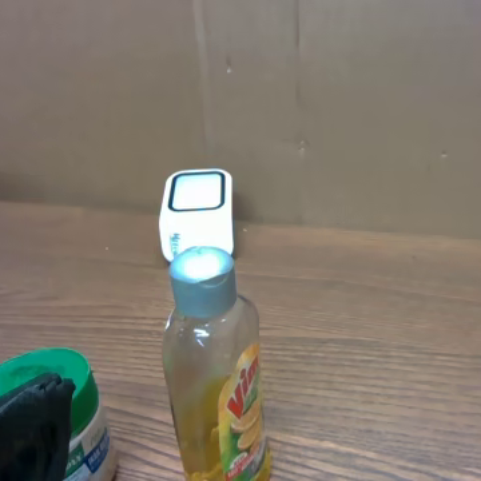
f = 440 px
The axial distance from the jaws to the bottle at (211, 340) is 10 cm.
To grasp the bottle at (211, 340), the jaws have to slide left.
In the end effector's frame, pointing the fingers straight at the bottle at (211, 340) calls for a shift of 4 cm to the left and 6 cm down.
